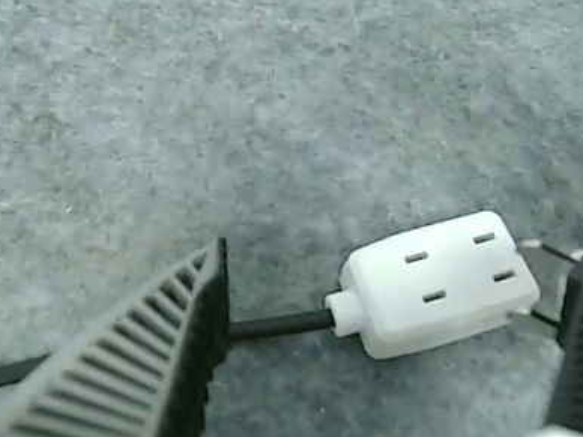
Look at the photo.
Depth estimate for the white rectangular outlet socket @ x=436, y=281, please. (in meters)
approx. 0.157 meters
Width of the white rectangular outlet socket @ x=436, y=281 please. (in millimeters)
approx. 28 millimeters
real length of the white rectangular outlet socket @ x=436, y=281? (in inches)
approx. 1.8 inches
